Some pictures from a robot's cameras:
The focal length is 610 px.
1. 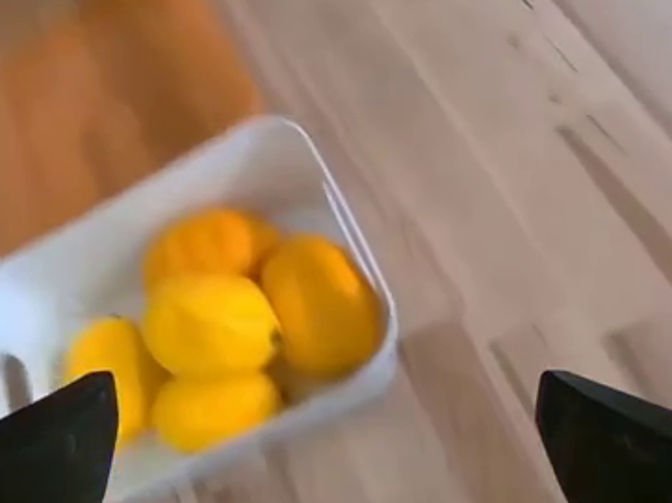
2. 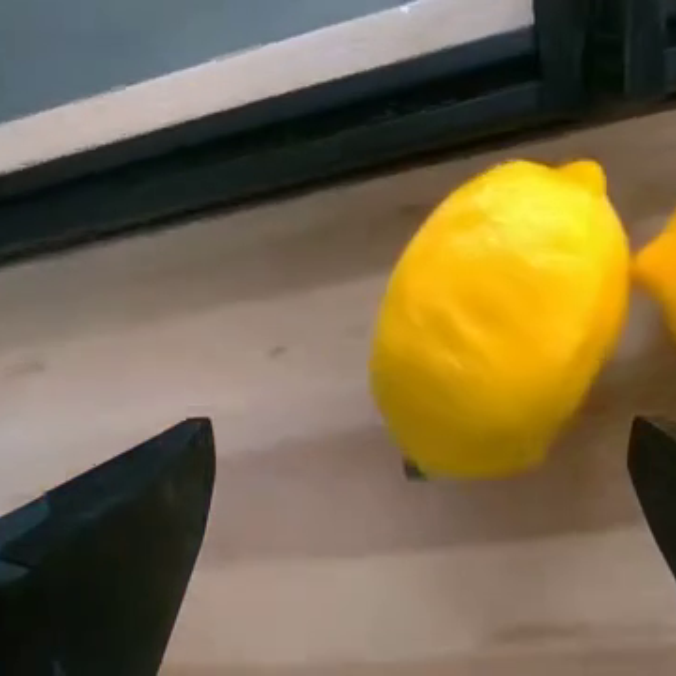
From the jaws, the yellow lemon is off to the right as seen in the photo.
